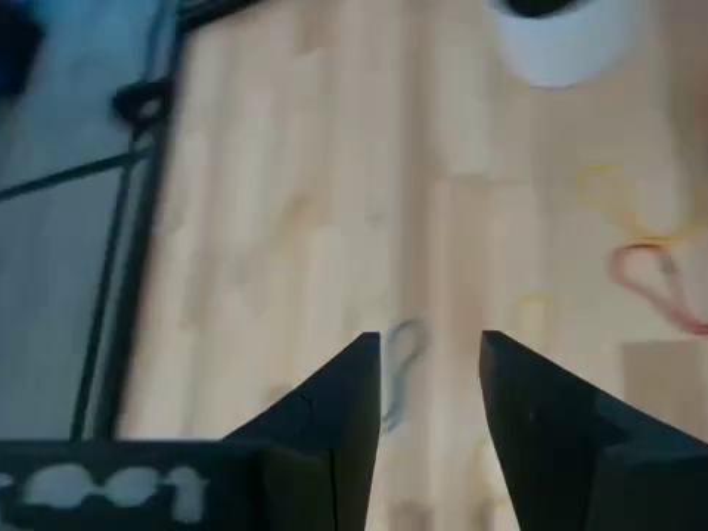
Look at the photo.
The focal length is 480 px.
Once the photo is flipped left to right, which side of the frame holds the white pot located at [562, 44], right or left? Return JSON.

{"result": "left"}

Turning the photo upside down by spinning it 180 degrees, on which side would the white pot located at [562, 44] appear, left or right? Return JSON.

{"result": "left"}

